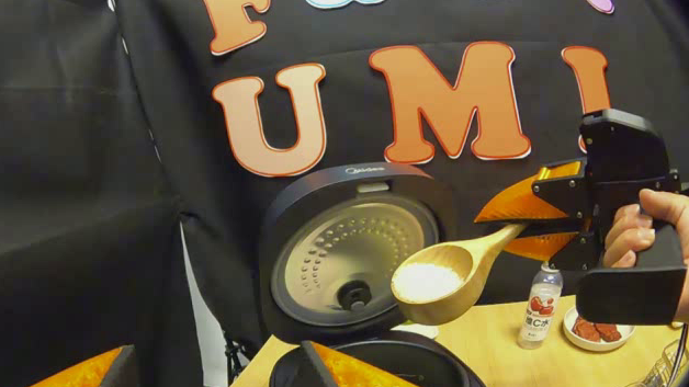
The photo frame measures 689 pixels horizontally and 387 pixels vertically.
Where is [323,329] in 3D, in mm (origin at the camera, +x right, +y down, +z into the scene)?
(-16, 198, 427)

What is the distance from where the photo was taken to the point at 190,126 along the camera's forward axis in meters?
0.949

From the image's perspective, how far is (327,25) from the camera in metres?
0.810

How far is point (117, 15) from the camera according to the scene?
0.870m

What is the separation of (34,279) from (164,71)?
30.62 inches

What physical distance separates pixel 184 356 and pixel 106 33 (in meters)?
1.240

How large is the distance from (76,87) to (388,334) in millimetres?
931

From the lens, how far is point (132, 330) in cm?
71.9

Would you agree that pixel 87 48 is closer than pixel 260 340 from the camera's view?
Yes

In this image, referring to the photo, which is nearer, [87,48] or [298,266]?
[298,266]

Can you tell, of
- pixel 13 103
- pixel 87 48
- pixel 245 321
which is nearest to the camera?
pixel 13 103

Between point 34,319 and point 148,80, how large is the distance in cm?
84.4

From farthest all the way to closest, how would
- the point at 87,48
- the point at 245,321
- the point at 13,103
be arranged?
the point at 245,321
the point at 87,48
the point at 13,103

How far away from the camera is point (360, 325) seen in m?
0.436

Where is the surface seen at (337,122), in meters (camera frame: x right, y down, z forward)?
(-0.011, -0.196, 0.854)

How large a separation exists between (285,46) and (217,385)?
4.430 ft

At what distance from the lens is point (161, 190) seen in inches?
37.09

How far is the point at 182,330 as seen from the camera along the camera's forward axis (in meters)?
0.941

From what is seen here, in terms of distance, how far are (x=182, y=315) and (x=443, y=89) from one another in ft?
3.378

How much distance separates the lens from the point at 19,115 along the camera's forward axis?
483mm

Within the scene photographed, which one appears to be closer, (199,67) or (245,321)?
(199,67)

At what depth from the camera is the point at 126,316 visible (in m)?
0.709

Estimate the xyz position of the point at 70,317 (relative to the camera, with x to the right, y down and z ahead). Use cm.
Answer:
(-55.6, 31.5, 53.5)
